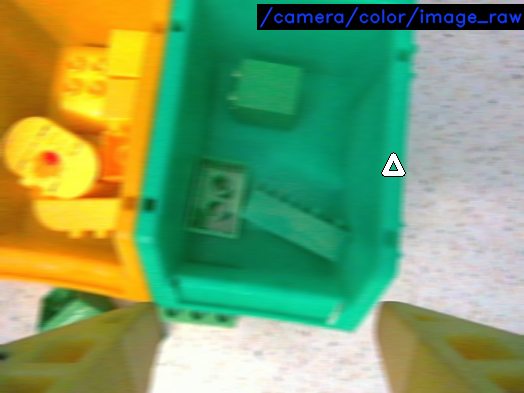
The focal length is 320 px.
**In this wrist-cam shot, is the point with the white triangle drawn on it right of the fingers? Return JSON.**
{"estimate": true}

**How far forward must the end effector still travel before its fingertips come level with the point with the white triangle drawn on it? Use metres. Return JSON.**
{"estimate_m": 0.074}

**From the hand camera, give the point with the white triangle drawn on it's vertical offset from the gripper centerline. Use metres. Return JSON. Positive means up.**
{"up_m": 0.021}

